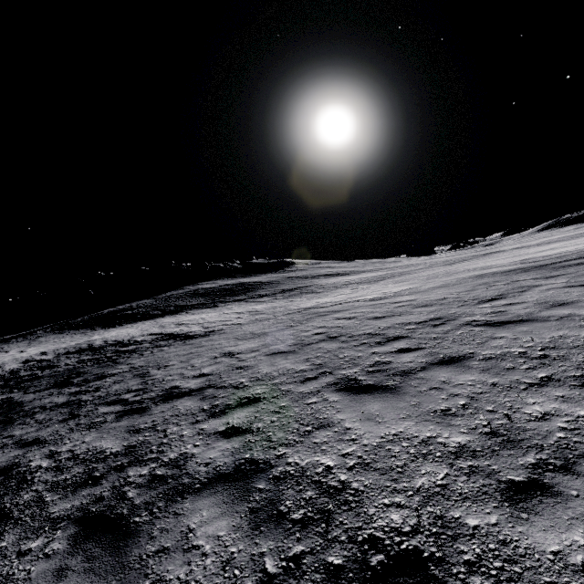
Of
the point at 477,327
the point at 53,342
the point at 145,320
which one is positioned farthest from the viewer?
the point at 145,320

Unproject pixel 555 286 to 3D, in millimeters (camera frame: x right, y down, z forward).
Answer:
(8375, -189, 9289)

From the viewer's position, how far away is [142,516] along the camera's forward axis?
11.7ft

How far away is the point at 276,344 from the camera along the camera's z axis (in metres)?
10.3

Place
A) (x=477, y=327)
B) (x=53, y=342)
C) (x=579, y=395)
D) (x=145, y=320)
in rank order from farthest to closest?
(x=145, y=320) > (x=53, y=342) > (x=477, y=327) > (x=579, y=395)

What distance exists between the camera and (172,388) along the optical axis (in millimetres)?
8305

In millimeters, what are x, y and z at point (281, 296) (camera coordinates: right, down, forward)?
(-1205, 472, 33531)

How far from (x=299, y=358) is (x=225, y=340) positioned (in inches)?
255

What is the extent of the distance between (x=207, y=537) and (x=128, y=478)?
218cm

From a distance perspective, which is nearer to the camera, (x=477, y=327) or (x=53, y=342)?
(x=477, y=327)

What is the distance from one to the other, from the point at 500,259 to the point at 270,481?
27072 millimetres

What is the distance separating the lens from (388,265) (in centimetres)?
6406

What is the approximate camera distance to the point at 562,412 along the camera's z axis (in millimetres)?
3402

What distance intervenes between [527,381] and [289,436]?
3.55m

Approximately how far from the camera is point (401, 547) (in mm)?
2391

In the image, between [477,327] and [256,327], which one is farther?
[256,327]

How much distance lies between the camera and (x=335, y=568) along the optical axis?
2.38 m

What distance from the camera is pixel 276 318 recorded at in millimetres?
17266

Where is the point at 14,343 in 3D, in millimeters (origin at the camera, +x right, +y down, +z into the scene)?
(-30718, 5700, 32281)

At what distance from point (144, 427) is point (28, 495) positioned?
74.4 inches

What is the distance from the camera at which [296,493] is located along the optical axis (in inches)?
129

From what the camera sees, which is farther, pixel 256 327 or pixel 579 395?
pixel 256 327

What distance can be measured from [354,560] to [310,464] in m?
1.27
